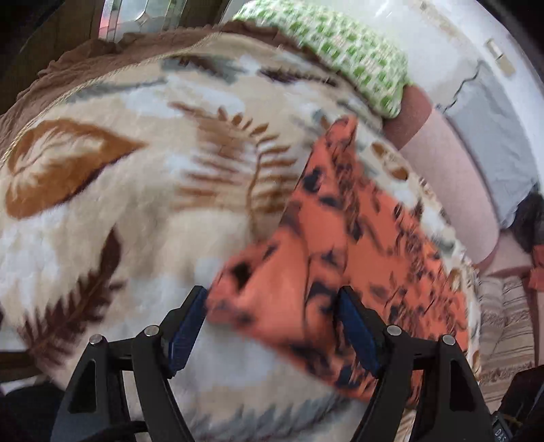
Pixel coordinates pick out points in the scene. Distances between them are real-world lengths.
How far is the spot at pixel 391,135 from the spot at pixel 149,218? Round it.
63 centimeters
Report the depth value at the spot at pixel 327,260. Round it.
11 centimeters
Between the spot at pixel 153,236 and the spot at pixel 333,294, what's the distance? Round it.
12 centimeters
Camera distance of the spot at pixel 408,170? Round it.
44 centimeters
